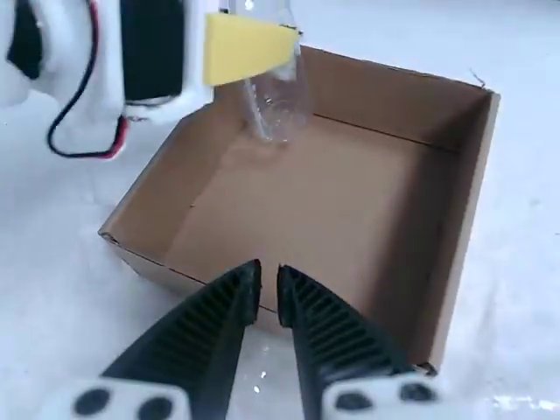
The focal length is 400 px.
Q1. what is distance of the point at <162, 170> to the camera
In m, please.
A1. 0.218 m.

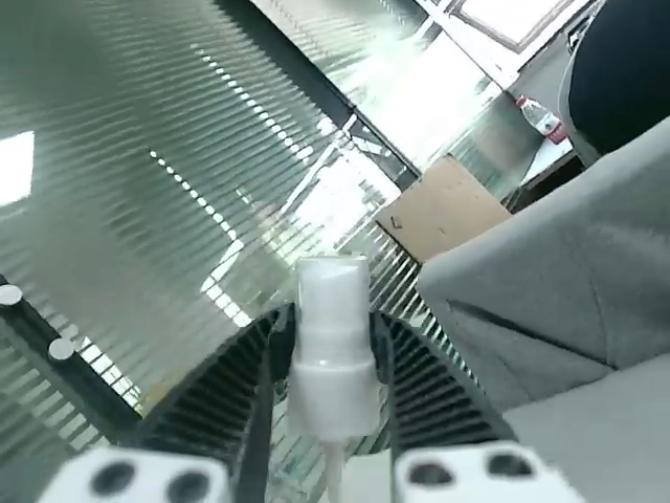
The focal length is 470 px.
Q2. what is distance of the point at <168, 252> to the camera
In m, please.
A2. 0.751 m.

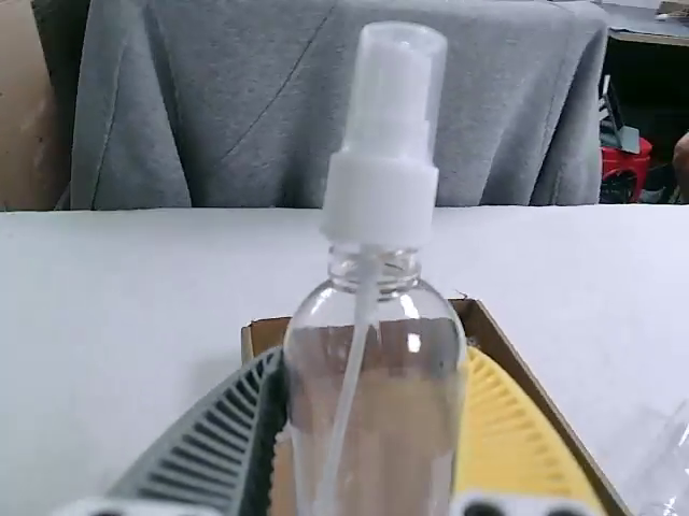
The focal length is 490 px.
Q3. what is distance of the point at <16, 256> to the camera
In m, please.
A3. 0.328 m.

